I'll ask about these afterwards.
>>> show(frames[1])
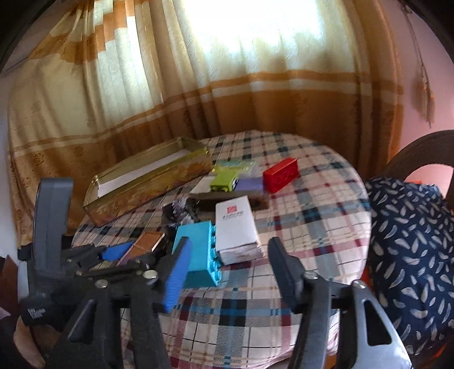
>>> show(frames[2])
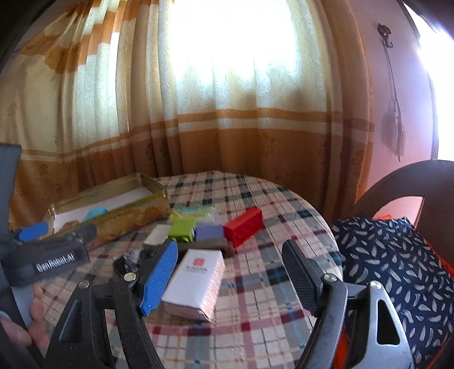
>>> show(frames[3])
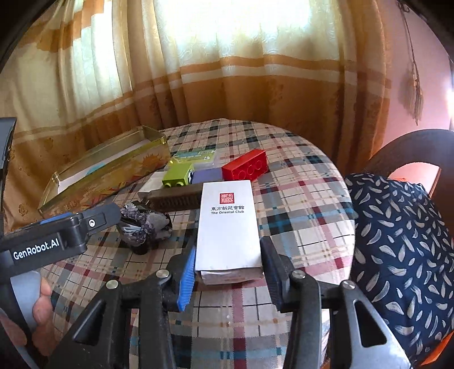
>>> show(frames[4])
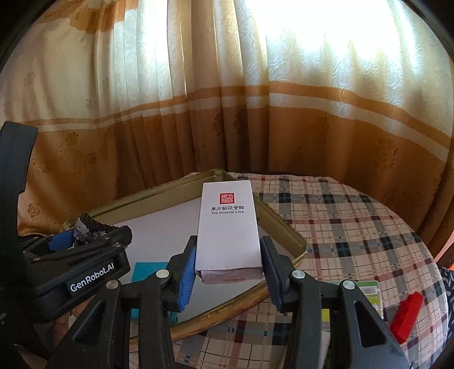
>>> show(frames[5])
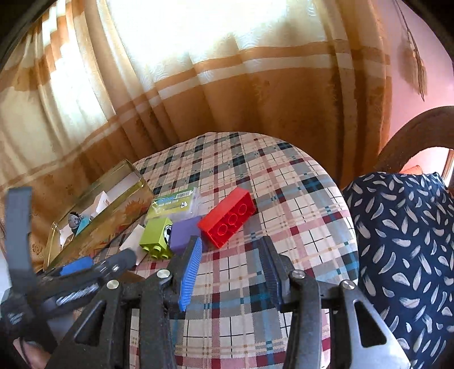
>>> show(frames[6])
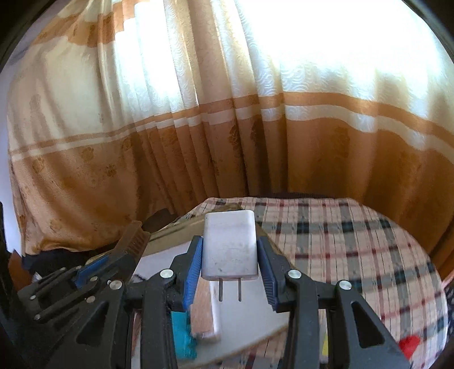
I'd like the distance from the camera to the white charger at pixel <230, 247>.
~10.8 cm
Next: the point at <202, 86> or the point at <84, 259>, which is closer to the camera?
The point at <202, 86>
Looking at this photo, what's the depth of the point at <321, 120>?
~34.5 cm
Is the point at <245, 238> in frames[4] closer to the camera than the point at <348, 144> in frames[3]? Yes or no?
Yes
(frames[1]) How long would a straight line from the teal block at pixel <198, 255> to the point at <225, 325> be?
~6.7 cm
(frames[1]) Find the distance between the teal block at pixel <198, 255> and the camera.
~15.0 cm
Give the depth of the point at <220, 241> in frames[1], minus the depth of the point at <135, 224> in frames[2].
-11.4 cm
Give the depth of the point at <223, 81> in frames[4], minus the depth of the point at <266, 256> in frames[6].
33.8 cm
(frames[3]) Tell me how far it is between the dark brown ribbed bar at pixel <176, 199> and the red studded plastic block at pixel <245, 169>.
~9.0 cm
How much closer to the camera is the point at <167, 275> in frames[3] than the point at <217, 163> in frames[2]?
57.5 cm
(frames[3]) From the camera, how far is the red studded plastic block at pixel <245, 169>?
~21.1 cm
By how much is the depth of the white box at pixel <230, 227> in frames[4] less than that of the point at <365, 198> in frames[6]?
22.5 cm
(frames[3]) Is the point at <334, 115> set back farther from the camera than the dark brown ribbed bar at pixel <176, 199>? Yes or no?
Yes
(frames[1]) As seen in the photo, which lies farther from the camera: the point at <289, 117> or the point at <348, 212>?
The point at <289, 117>
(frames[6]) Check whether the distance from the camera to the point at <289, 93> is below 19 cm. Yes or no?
No
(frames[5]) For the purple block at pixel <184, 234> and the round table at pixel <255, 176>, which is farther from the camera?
The round table
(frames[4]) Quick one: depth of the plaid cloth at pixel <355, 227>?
~21.4 cm
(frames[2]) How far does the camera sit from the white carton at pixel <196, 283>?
~14.8 cm
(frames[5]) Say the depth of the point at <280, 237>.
~16.0 cm
